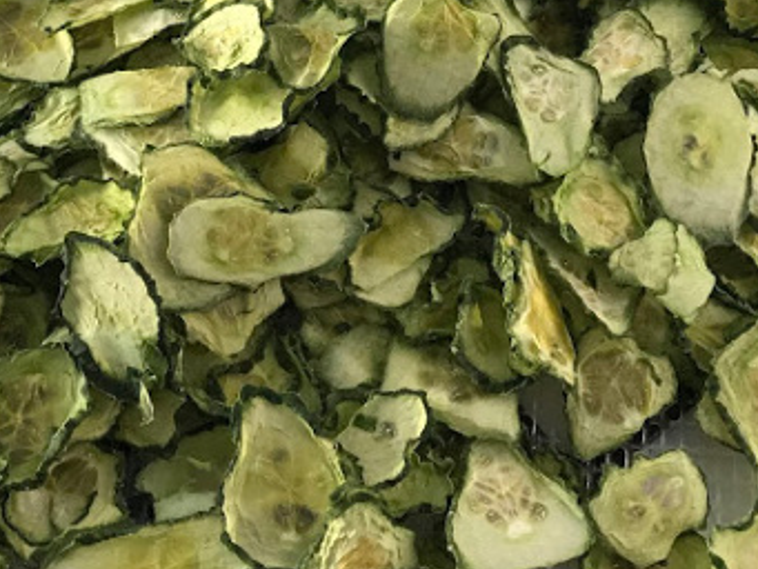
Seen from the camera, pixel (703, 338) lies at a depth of 52.0 cm.
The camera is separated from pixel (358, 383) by 51.1 cm.
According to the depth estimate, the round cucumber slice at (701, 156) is 52.2 cm from the camera.
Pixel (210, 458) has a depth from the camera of 50.5 cm.
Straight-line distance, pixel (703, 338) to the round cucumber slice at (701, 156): 4.2 cm.
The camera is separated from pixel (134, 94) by 52.2 cm.
